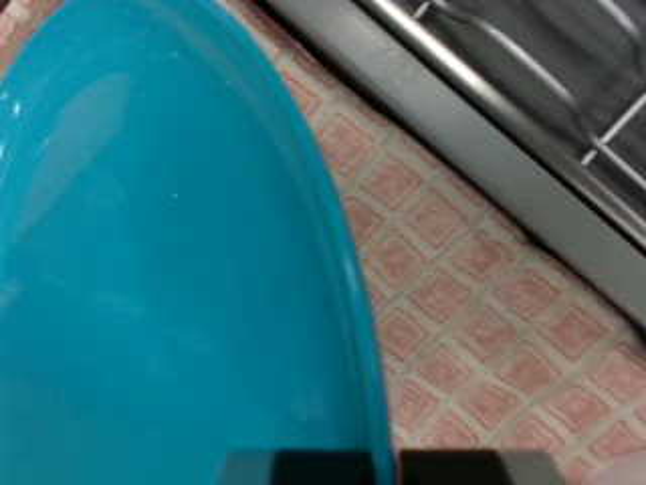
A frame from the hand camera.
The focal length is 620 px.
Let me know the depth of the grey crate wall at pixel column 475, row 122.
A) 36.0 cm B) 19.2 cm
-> B
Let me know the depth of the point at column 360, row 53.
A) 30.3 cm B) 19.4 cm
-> B
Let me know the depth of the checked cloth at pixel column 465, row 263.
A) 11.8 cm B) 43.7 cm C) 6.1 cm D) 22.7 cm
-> D
